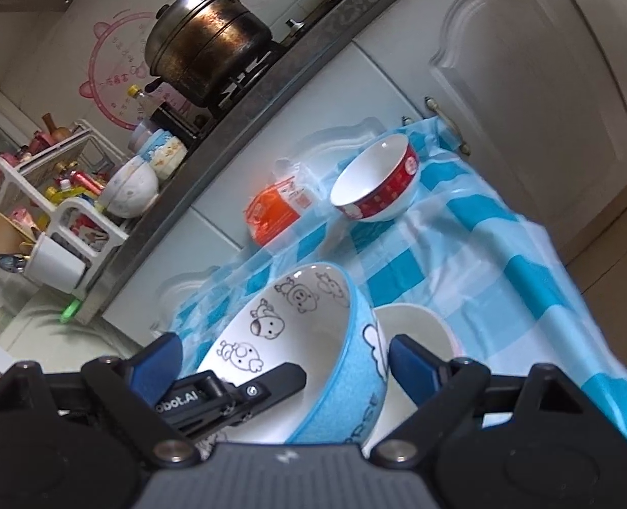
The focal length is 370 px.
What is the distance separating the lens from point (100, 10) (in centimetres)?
79.6

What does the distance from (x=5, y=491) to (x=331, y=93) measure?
0.567m

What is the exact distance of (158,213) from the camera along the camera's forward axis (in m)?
0.600

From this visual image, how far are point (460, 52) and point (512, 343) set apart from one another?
18.73 inches

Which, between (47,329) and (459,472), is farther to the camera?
(47,329)

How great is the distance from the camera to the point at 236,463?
0.053 m

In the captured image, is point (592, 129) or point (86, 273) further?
point (86, 273)

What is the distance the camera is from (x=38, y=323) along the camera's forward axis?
2.214ft

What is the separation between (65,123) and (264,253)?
918 mm

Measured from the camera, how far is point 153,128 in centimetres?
77.3

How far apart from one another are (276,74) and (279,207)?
19.1 centimetres

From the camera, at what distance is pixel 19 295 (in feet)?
2.223

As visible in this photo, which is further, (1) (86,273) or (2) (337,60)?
(1) (86,273)

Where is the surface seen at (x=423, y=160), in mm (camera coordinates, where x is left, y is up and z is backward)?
(-125, 105, -407)

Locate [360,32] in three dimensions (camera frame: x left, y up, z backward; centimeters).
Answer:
(-7.2, 31.8, -47.7)

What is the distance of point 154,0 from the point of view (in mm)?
803

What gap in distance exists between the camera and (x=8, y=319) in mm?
621

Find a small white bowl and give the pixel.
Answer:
(429, 325)
